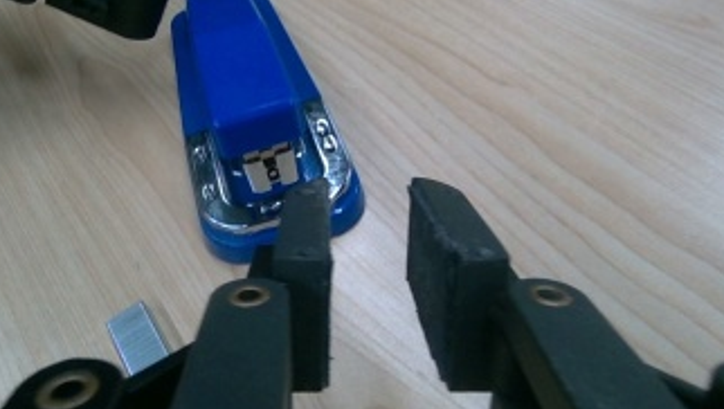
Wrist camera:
Q1. which is deeper the surface at (77, 46) or the surface at (268, 174)
A1. The surface at (77, 46) lies farther out.

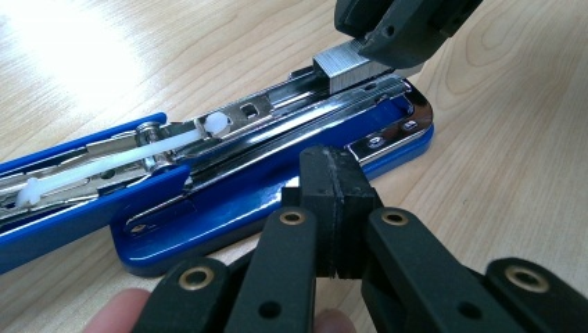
Q2. which is deeper the surface at (319, 140) or the surface at (35, 107)
A2. The surface at (35, 107) lies farther out.

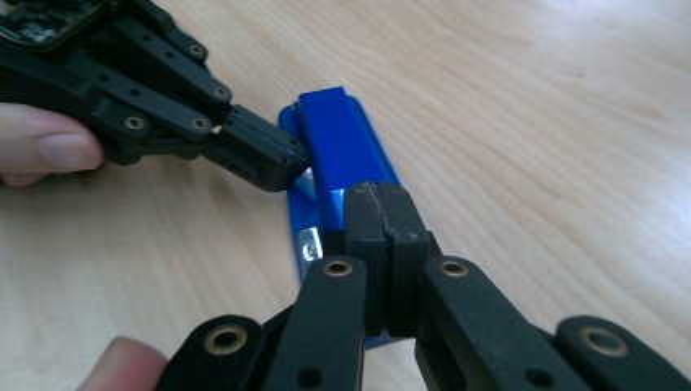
Q3. which is deeper the stapler at (339, 147) or the surface at (641, 20)
A3. The surface at (641, 20) lies farther out.

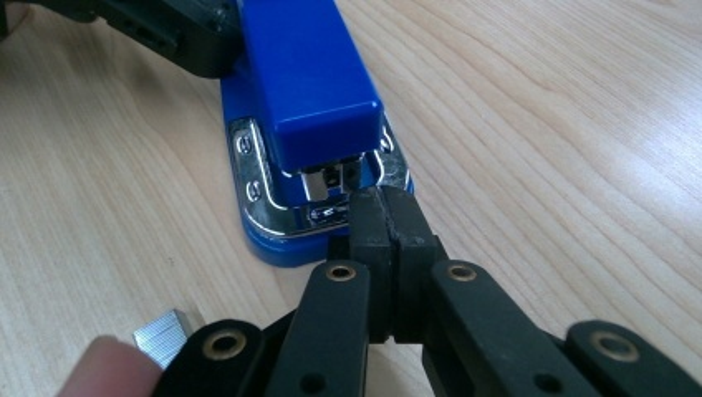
Q4. which is deeper the surface at (423, 197) or the stapler at (307, 75)
A4. The surface at (423, 197) lies farther out.

